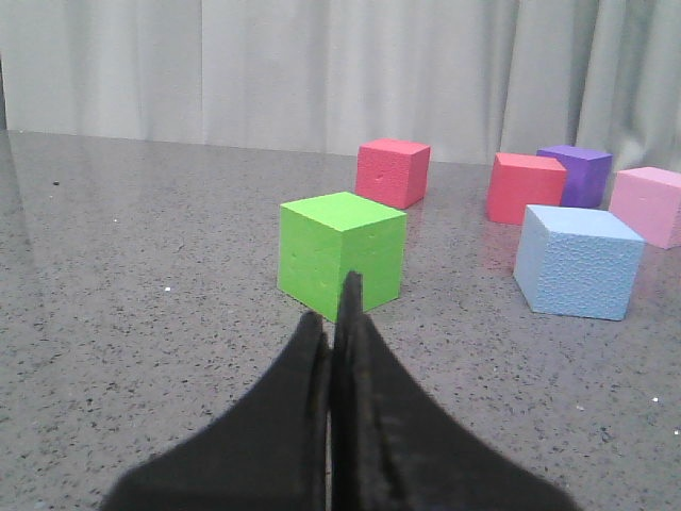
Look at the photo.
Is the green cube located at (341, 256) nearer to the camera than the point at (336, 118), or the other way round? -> green cube located at (341, 256)
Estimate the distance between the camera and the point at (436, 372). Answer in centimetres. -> 28.2
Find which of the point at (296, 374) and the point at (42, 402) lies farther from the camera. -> point at (42, 402)
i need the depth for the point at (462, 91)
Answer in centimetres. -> 74.8
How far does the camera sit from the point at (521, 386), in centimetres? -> 27.5
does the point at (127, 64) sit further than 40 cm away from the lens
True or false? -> True
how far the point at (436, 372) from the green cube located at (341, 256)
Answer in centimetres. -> 8.4
